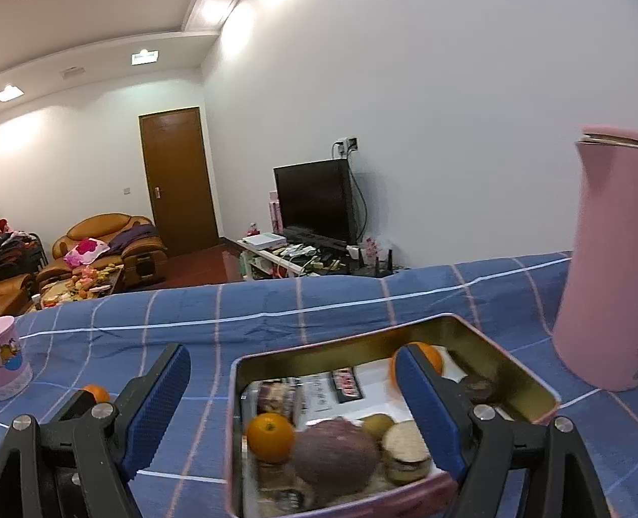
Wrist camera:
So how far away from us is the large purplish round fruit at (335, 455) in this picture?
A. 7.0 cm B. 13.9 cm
B
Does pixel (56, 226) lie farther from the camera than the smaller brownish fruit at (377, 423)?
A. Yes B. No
A
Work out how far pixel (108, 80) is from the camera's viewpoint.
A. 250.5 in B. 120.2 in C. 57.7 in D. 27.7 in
B
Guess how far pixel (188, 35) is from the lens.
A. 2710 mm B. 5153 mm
A
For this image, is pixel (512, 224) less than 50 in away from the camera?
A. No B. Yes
B
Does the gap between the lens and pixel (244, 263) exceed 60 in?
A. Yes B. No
A
